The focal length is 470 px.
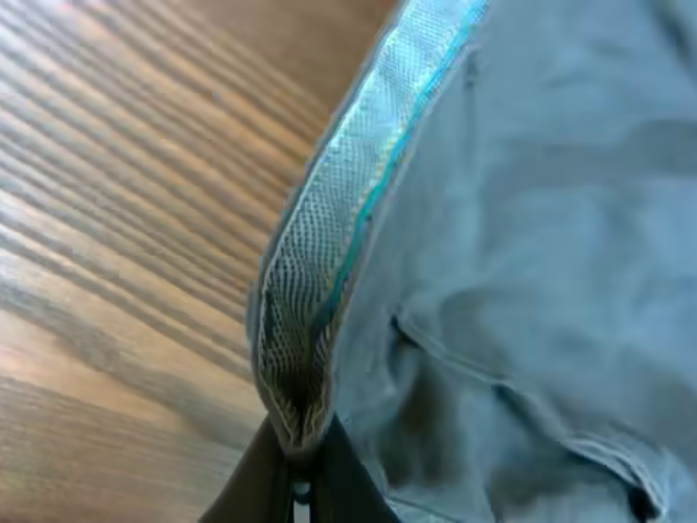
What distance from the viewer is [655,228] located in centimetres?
24.5

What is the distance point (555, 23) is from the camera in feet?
0.655

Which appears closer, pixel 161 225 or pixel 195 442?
pixel 161 225

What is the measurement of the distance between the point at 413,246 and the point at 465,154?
44 mm

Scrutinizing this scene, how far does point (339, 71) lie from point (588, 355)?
0.633ft

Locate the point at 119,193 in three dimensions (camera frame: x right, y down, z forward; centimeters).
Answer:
(-8.2, -2.4, 16.3)

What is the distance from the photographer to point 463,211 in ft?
0.691

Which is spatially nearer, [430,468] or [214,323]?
[214,323]

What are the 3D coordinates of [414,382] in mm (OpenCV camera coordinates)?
(31, 57, 226)

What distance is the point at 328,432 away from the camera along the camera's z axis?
0.079 m

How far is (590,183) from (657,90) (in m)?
0.050

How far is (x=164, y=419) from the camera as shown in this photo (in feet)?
0.645

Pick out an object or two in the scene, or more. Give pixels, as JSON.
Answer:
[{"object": "shorts", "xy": [320, 292]}]

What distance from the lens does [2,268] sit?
6.11 inches

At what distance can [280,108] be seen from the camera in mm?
176

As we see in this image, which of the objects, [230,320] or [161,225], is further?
[230,320]

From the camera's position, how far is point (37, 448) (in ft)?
0.587

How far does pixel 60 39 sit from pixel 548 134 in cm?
19.3
